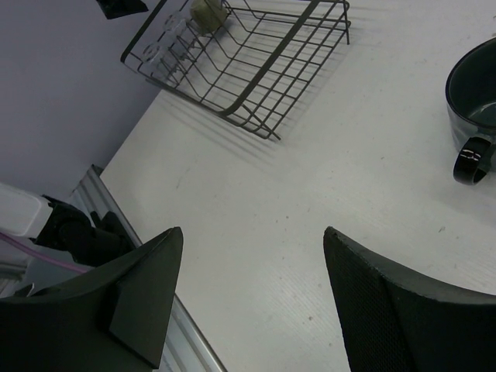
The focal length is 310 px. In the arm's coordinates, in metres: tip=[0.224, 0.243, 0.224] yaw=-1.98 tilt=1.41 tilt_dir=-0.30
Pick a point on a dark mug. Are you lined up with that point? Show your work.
Dark mug: at (473, 101)
Spot straight below the gripper: (367, 292)
Gap right in the image ≈ 0.137 m
Gap up in the image ≈ 0.159 m
Image right, in the arm's axes = (cos(yaw), sin(yaw)) = (cos(-1.98), sin(-1.98)) = (-0.398, -0.917)
Image up, in the arm's axes = (-sin(yaw), cos(yaw)) = (0.917, -0.398)
Move = gap right × image right + gap up × image up = 0.137 × (-0.398, -0.917) + 0.159 × (0.917, -0.398) = (0.091, -0.189) m
Goal = tip + move = (0.224, 0.243) + (0.091, -0.189) = (0.315, 0.054) m
Distance to move = √(0.091² + (-0.189)²) = 0.210 m
Lined up (within 0.02 m)? 0.210 ≥ 0.02, so no
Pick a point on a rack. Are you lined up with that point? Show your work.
Rack: at (256, 77)
Spot straight below the gripper: (367, 292)
Gap right in the image ≈ -0.055 m
Gap up in the image ≈ 0.228 m
Image right, in the arm's axes = (cos(yaw), sin(yaw)) = (cos(-1.98), sin(-1.98)) = (-0.398, -0.917)
Image up, in the arm's axes = (-sin(yaw), cos(yaw)) = (0.917, -0.398)
Move = gap right × image right + gap up × image up = -0.055 × (-0.398, -0.917) + 0.228 × (0.917, -0.398) = (0.231, -0.040) m
Goal = tip + move = (0.224, 0.243) + (0.231, -0.040) = (0.455, 0.203) m
Distance to move = √(0.231² + (-0.040)²) = 0.234 m
Lined up (within 0.02 m)? 0.234 ≥ 0.02, so no
